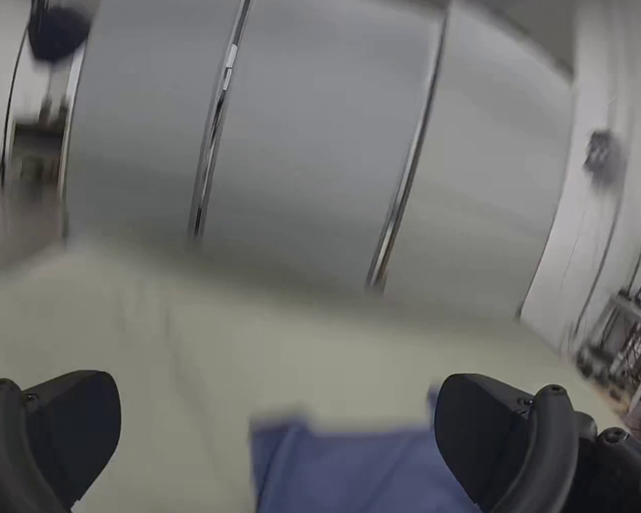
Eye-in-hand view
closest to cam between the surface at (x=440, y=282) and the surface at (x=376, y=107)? the surface at (x=376, y=107)
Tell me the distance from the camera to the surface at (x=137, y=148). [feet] 4.2 feet
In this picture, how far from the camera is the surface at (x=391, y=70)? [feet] 4.1 feet
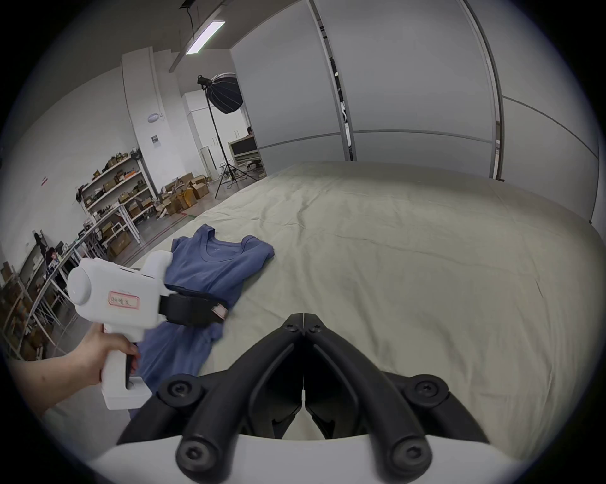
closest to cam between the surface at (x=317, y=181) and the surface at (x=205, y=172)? the surface at (x=317, y=181)
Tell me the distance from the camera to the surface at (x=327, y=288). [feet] 0.8 feet
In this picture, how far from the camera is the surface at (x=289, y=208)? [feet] 1.7 feet
